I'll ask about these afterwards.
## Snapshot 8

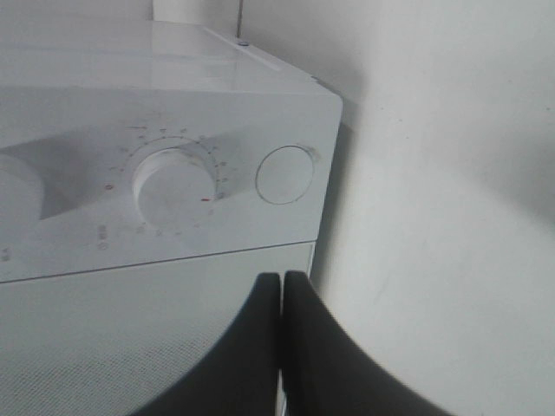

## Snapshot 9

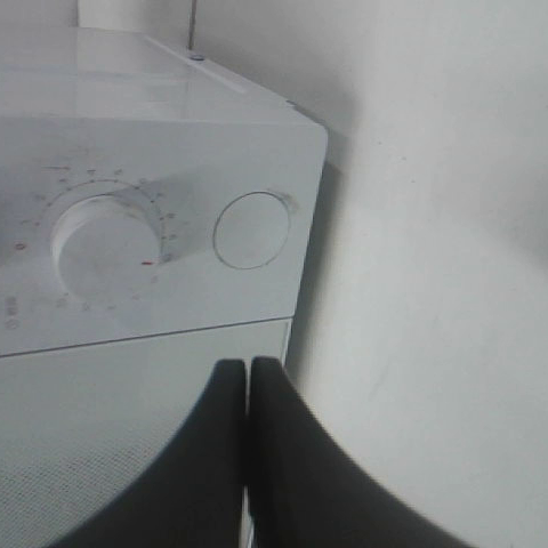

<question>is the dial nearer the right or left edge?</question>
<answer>Left.</answer>
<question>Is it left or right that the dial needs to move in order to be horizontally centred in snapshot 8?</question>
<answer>Right.</answer>
